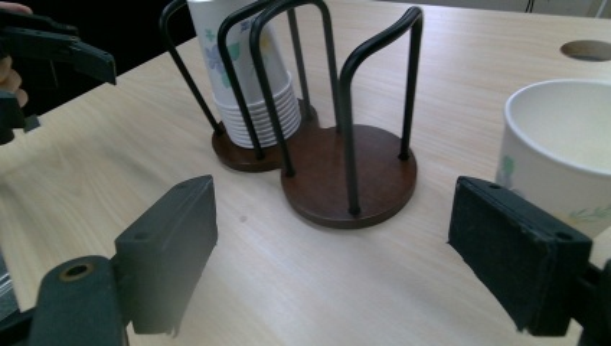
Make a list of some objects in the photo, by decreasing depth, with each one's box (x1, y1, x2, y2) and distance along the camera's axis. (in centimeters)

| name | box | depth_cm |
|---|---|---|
| white paper cup | [187, 0, 290, 105] | 21.3 |
| brown wooden cup holder | [160, 0, 422, 229] | 19.1 |
| white paper cup | [496, 79, 611, 238] | 18.8 |

